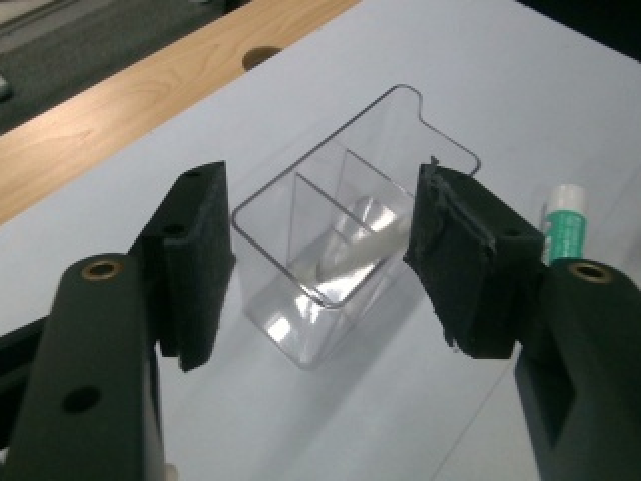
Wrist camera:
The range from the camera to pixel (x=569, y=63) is 43.4 cm.
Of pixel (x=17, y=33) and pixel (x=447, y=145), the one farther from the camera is pixel (x=17, y=33).
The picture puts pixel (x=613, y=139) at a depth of 38.5 cm.
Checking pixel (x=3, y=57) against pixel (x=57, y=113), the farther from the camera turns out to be pixel (x=3, y=57).
